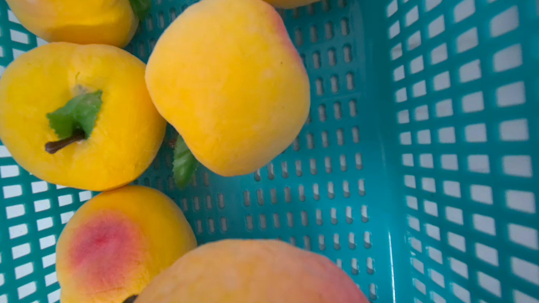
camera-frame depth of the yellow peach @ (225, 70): 10.2 cm
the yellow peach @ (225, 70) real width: 6.1 cm
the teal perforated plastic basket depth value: 11.5 cm
